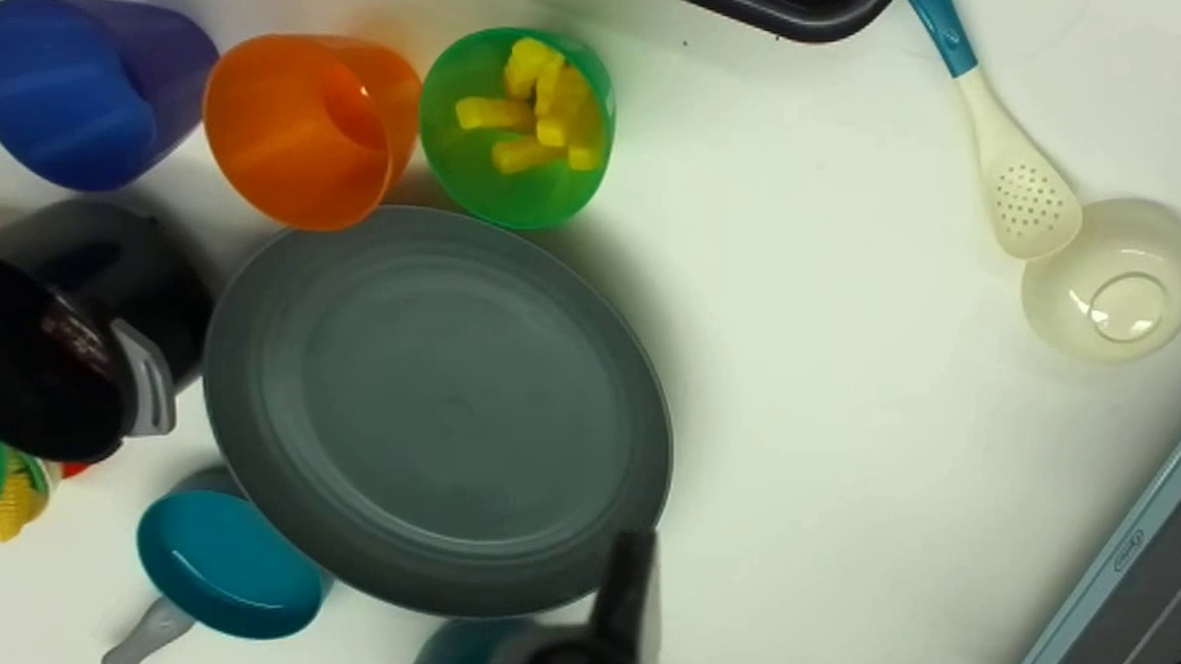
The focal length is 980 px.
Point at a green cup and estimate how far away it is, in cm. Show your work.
Position in the image: (514, 194)
Edge pixels: (517, 28), (517, 229)
Span in the image = 229 − 28 = 201 px
Physical span ≈ 8.0 cm
Distance from the camera = focal length × physical span ÷ span in the image = 980 × 8.0 ÷ 201 = 39.0 cm
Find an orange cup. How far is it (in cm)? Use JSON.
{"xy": [297, 129], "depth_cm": 45.1}
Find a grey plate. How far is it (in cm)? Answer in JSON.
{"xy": [440, 395], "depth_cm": 55.1}
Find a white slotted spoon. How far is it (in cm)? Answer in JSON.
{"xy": [1027, 204], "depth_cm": 44.8}
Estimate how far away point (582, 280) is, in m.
0.479
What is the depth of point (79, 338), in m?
0.480
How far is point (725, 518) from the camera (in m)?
0.571
